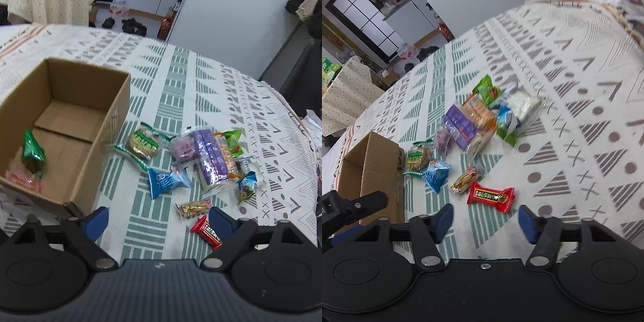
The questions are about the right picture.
Q: Report the point-to-point distance between the red bar at pixel (491,195) and the box at pixel (374,171). Use meters. Round it. Just the number.
A: 0.21
Q: How long would a straight line from pixel (484,8) to pixel (387,41) be? Use meters. Round it. Just the number.
A: 2.24
Q: I'm checking: the box at pixel (374,171) further than 0.4 m from the camera? Yes or no?
A: no
Q: Pick the nearer of the red bar at pixel (491,195) and pixel (516,248).
A: pixel (516,248)
Q: Any idea how far pixel (413,15) is from pixel (482,246)? Use meters. Round it. Just the number.
A: 2.80
